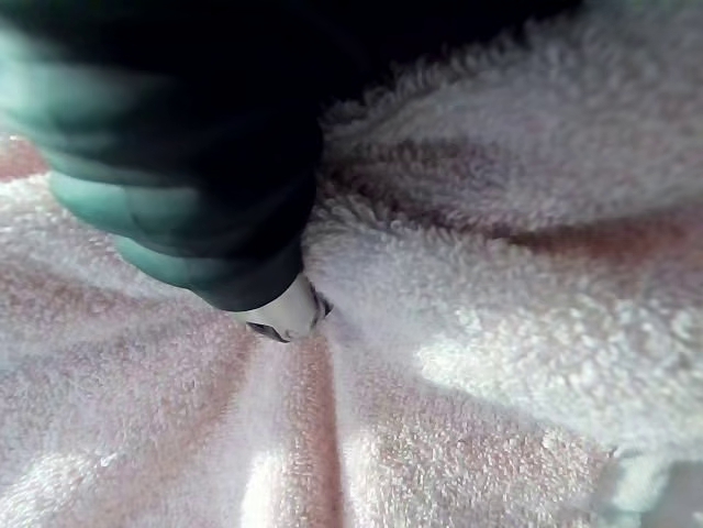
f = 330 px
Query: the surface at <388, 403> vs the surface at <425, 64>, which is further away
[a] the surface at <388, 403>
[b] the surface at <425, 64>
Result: [a]
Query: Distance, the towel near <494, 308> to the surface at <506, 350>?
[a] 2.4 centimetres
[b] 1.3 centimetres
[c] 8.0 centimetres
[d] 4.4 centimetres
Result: [b]
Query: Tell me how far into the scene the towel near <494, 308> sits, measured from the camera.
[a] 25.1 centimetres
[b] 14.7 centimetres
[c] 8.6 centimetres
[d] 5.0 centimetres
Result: [c]
